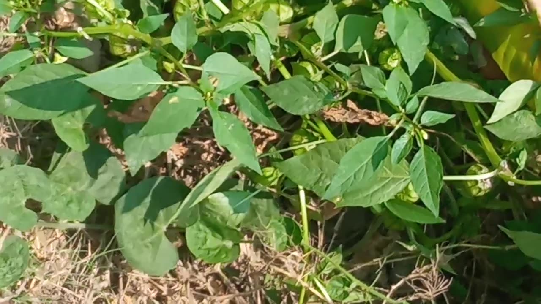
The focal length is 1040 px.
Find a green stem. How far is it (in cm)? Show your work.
Pixel: (468, 111)
Edges: (429, 51), (498, 166)
Span in pixels = sqrt((498 - 429)^2 + (166 - 51)^2) = 134 px
Actual span ≈ 8.5 cm
Depth = focal length * actual span / span in pixels = 1040 * 8.5 / 134 = 66.0 cm
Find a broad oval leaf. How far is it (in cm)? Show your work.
Pixel: (148, 224)
Edges: (144, 271), (154, 178)
Span in pixels = sqrt((154 - 144)^2 + (271 - 178)^2) = 94 px
Actual span ≈ 6.3 cm
Depth = focal length * actual span / span in pixels = 1040 * 6.3 / 94 = 69.7 cm
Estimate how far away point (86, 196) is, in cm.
69.9
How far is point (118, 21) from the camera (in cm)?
61.6
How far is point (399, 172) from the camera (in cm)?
64.3
